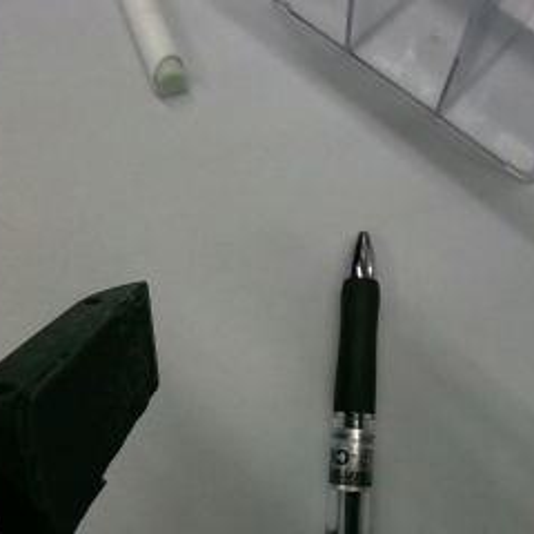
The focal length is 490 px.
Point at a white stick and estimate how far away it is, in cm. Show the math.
Pixel: (152, 38)
Opposite edges: (138, 52), (171, 39)
Apparent size = √((171 − 138)² + (52 − 39)²) = 35 px
Real size ≈ 1.3 cm
Depth = focal length × real size ÷ apparent size = 490 × 1.3 ÷ 35 = 18.2 cm
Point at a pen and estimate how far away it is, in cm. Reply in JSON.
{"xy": [357, 368], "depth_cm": 13.5}
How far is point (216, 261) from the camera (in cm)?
15.3
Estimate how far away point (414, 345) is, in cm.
14.7
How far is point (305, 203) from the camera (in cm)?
16.1
